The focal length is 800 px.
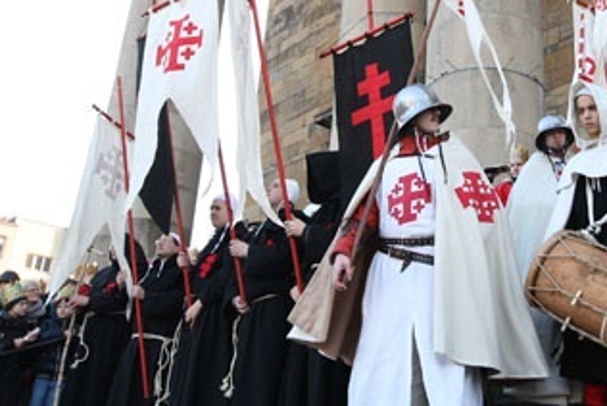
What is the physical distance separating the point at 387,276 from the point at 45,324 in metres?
4.78

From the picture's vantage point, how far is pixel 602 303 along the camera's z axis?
3428 mm

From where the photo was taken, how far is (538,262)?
146 inches

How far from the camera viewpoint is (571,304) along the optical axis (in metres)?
3.54

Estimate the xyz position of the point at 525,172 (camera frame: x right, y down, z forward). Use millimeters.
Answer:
(1419, -193, 5012)

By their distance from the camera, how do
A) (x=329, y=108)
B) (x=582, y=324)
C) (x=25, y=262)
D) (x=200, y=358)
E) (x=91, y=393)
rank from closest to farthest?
(x=582, y=324)
(x=200, y=358)
(x=91, y=393)
(x=329, y=108)
(x=25, y=262)

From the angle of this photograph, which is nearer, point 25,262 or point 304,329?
point 304,329

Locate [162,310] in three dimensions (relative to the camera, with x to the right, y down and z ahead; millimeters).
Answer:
(-1105, 847, 6767)

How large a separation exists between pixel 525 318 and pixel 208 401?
8.92 ft

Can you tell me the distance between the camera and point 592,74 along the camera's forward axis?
671cm

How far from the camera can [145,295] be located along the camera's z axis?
6.87 meters

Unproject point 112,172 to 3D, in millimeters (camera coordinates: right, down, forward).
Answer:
(-1739, -301, 7762)

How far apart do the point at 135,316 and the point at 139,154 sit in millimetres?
1545

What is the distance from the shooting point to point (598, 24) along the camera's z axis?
21.6 ft

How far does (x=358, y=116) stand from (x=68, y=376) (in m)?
3.61

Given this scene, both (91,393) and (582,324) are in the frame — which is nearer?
(582,324)

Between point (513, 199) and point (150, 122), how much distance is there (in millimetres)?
2767

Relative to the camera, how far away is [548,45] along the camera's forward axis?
9.90m

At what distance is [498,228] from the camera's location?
13.5 ft

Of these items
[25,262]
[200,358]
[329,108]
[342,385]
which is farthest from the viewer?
[25,262]

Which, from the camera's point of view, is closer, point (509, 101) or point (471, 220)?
point (471, 220)

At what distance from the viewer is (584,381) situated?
4.00 m

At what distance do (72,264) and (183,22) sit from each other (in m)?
2.56
